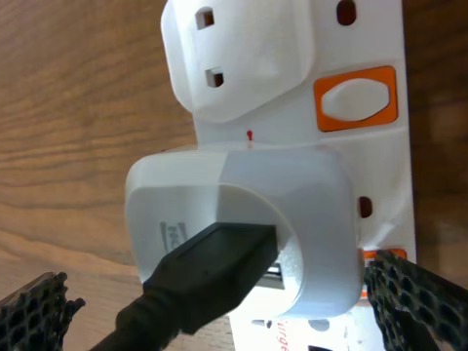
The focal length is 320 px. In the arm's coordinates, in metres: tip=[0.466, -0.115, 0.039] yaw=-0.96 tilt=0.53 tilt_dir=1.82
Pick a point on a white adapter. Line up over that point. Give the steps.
White adapter: pixel (289, 82)
Where the gripper would land: (264, 226)
Gap right in the picture ~ 0.015 m
Gap up in the picture ~ 0.060 m
Picture right, in the arm's axes = (cos(yaw), sin(yaw)) = (cos(-0.96), sin(-0.96)) = (0.574, -0.819)
Picture up, in the arm's axes = (-sin(yaw), cos(yaw)) = (0.819, 0.574)
Move = gap right * picture right + gap up * picture up = 0.015 * (0.574, -0.819) + 0.060 * (0.819, 0.574) = (0.058, 0.022) m
Target = tip + move = (0.466, -0.115) + (0.058, 0.022) = (0.524, -0.093) m
Distance to move = sqrt(0.058**2 + 0.022**2) = 0.062 m
Lined up already (within 0.02 m)? 0.062 >= 0.02, so no
